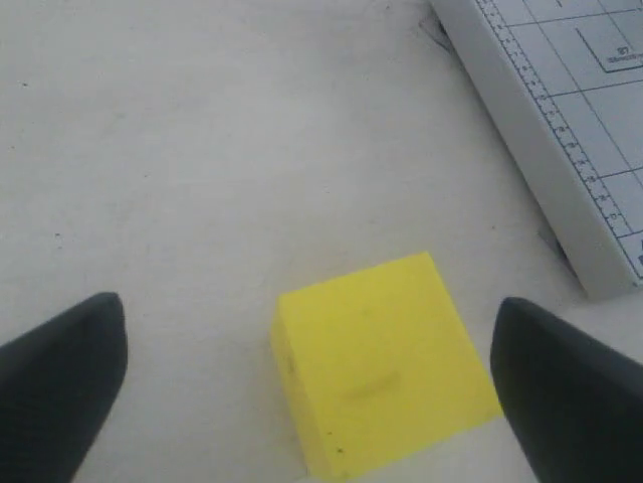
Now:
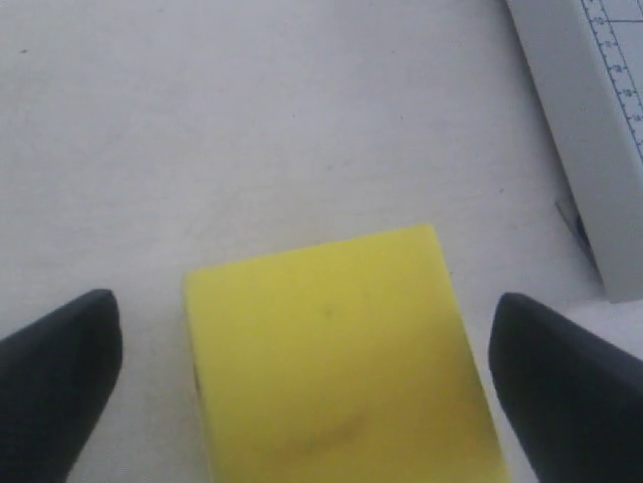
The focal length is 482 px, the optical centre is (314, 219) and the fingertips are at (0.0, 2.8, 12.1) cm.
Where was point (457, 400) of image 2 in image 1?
[458, 361]
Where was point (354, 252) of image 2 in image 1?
[377, 274]
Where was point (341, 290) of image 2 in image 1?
[372, 298]
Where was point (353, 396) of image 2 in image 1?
[388, 361]
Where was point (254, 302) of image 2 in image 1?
[320, 309]
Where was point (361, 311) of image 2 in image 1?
[386, 310]
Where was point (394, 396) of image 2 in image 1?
[415, 360]
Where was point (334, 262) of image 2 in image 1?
[365, 281]
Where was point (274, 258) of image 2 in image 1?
[329, 282]
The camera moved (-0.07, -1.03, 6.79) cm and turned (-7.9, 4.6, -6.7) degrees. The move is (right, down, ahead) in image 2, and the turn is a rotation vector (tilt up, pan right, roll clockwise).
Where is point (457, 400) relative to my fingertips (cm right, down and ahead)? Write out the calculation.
In image 1: (458, 361)
Lens distortion: small
Corrected for the turn = (458, 361) rotated by (7.9, -4.6, 6.7) degrees = (400, 302)
Parallax in y = 302 - 400 = -98 px
Pixels from centre = 302 - 219 = 83 px
Depth = (focal length * move down - pixels from centre * move ahead) / parallax = (482 * (-1.03) - 83 * 6.79) / (-98) = (-496.46 - 563.57) / (-98) = -1060.03 / (-98) = 10.8 cm
Right of the camera = (x - centre x) * depth / focal length = (457 - 314) * 10.8 / 482 = 3.2 cm
Down from the camera = (y - centre y) * depth / focal length = (400 - 219) * 10.8 / 482 = 4.1 cm
From the fingertips = (right, down, depth) - fingertips = (3.2, 4.1, 10.8) - (0.0, 2.8, 12.1) = (3.2, 1.3, -1.3) cm
Between the fingers? maybe
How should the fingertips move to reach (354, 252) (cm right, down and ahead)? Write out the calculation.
In image 1: (377, 274)
Lens distortion: small
Corrected for the turn = (377, 274) rotated by (7.9, -4.6, 6.7) degrees = (335, 212)
Parallax in y = 212 - 252 = -40 px
Pixels from centre = 212 - 219 = -7 px
Depth = (focal length * move down - pixels from centre * move ahead) / parallax = (482 * (-1.03) - (-7) * 6.79) / (-40) = (-496.46 - (-47.53)) / (-40) = -448.93 / (-40) = 11.2 cm
Right of the camera = (x - centre x) * depth / focal length = (354 - 314) * 11.2 / 482 = 0.9 cm
Down from the camera = (y - centre y) * depth / focal length = (252 - 219) * 11.2 / 482 = 0.8 cm
From the fingertips = (right, down, depth) - fingertips = (0.9, 0.8, 11.2) - (0.0, 2.8, 12.1) = (0.9, -2.0, -0.9) cm
Between the fingers? no
